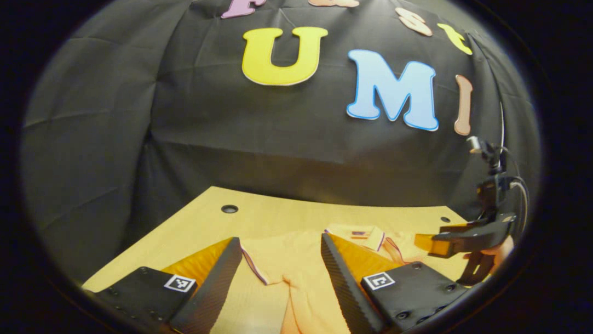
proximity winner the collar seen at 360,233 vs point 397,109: collar seen at 360,233
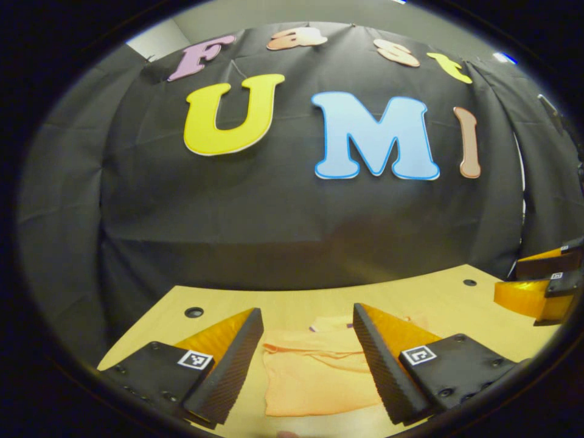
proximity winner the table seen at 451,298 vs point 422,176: table seen at 451,298
